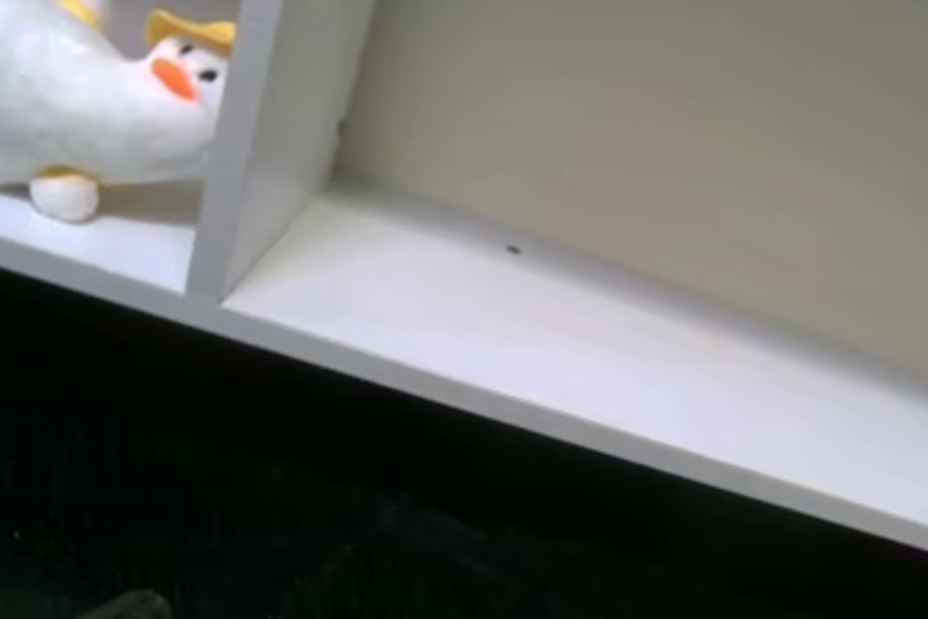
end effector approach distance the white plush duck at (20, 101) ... 22.6 cm.
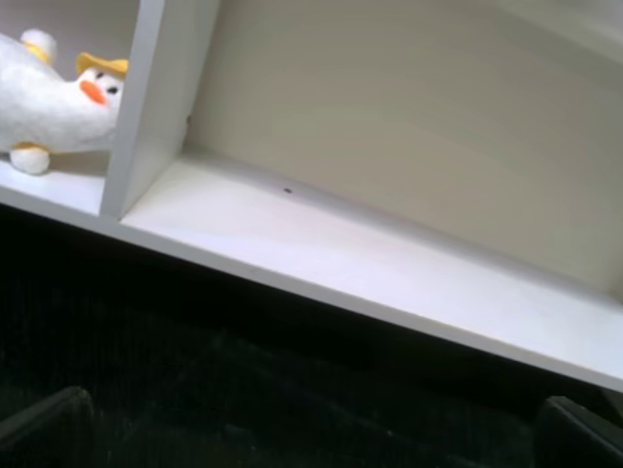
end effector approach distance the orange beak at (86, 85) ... 25.0 cm.
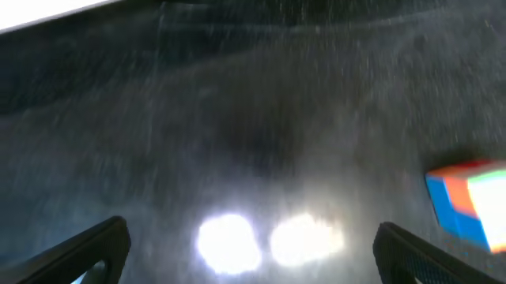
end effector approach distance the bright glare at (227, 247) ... 9.4 cm.
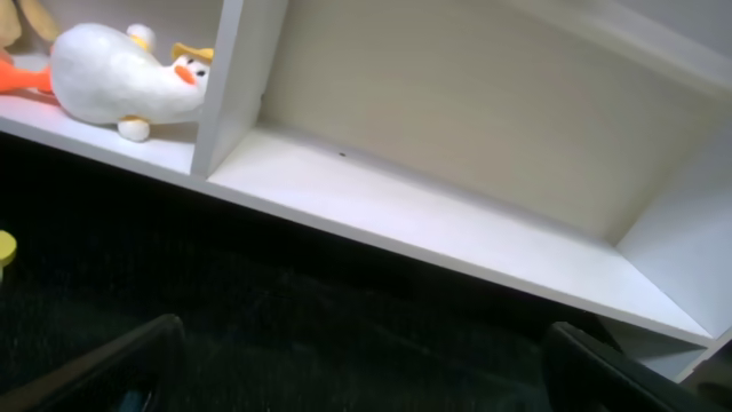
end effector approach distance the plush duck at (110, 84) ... 22.7 cm.
